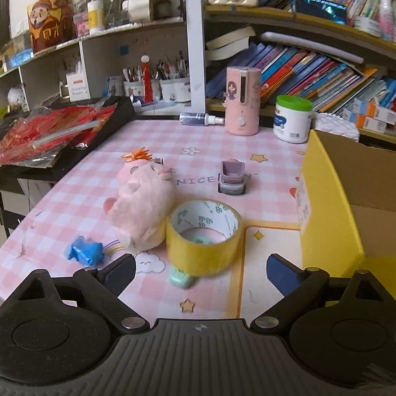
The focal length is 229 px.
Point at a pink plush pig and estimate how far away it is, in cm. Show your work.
Position in the image: (141, 201)
Endpoints: (107, 198), (167, 214)
Size in pixels = sqrt((167 - 107)^2 + (214 - 198)^2) = 62 px
Real size: about 6.8 cm
Distance from the camera = focal length * real size / size in pixels = 229 * 6.8 / 62 = 25.1 cm
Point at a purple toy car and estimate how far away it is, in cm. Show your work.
Position in the image: (231, 179)
Endpoints: (231, 195), (234, 159)
Size in pixels = sqrt((234 - 231)^2 + (195 - 159)^2) = 36 px
Real size: about 5.6 cm
Distance from the camera = focal length * real size / size in pixels = 229 * 5.6 / 36 = 35.6 cm
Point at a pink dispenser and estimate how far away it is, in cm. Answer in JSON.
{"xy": [242, 101], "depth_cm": 47.5}
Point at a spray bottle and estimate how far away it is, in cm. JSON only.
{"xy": [200, 118], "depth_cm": 57.2}
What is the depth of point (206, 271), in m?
0.234
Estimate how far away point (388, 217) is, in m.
0.297
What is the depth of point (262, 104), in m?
0.594
